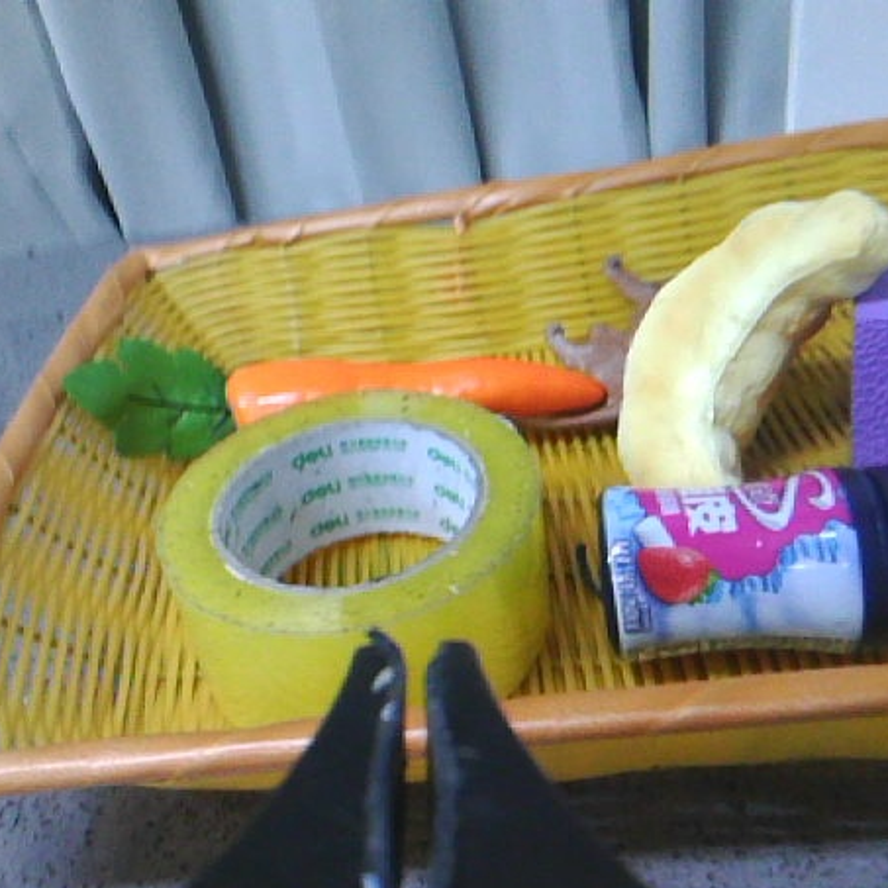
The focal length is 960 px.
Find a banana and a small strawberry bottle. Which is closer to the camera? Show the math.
Banana: pixel (740, 316), depth ~ 30.5 cm
Small strawberry bottle: pixel (759, 559), depth ~ 23.9 cm
Comparison: 23.9 < 30.5
Answer: small strawberry bottle
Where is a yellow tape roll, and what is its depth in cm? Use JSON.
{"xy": [353, 540], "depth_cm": 33.6}
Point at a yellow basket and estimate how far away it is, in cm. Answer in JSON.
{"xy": [26, 473], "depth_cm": 30.5}
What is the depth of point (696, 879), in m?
0.228
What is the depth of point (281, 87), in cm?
59.1
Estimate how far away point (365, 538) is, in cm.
33.7
